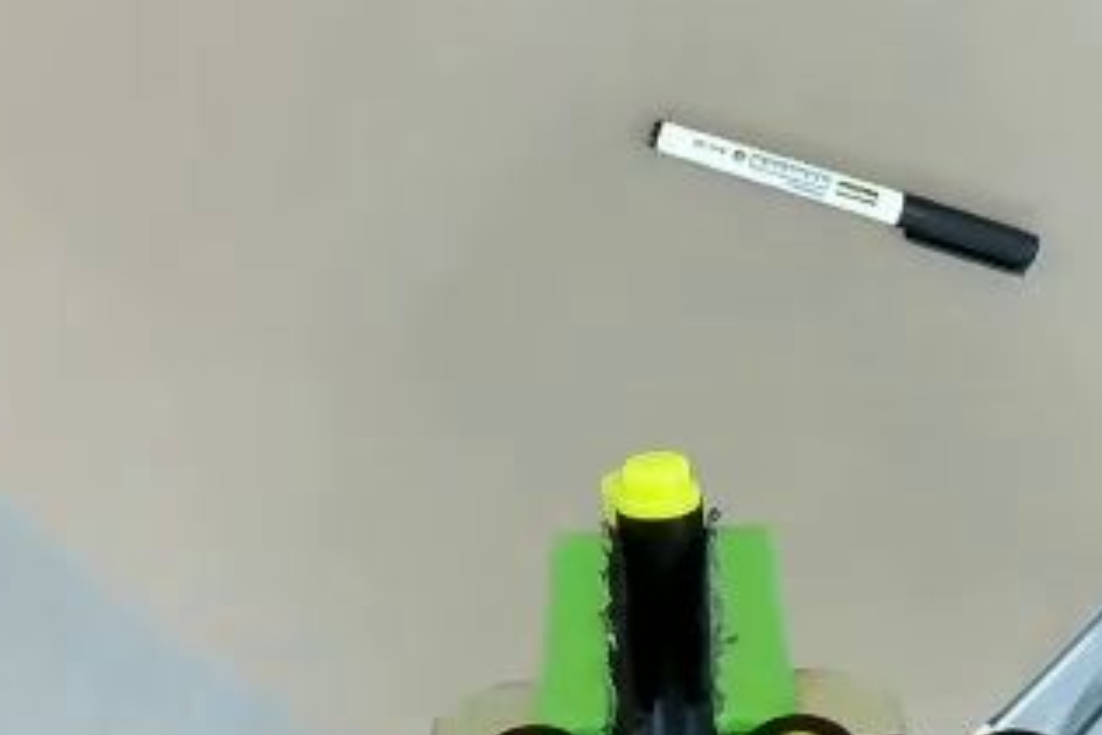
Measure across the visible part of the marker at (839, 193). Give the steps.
Actual span ≈ 13.9 cm
Edges: (652, 131), (1034, 258)
Span in pixels = √((1034 − 652)² + (258 − 131)²) = 403 px
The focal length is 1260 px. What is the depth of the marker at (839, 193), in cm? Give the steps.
Depth = focal length × actual span / span in pixels = 1260 × 13.9 / 403 = 43.5 cm
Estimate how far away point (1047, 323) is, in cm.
43.8
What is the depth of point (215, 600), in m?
0.491
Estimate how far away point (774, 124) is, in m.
0.425
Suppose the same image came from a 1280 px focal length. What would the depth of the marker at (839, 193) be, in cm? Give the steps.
Depth = focal length × actual span / span in pixels = 1280 × 13.9 / 403 = 44.1 cm
